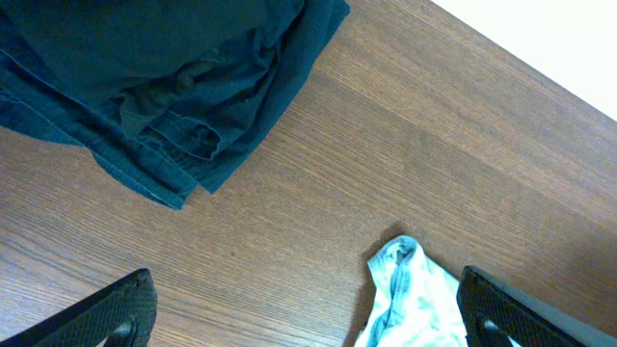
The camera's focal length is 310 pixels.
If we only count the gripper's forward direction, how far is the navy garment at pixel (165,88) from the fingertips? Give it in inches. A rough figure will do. 7 in
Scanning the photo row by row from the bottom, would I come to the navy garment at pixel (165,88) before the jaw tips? no
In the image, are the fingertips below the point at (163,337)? no
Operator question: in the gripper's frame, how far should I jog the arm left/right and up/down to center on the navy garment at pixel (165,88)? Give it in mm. 115 mm left; 24 mm up
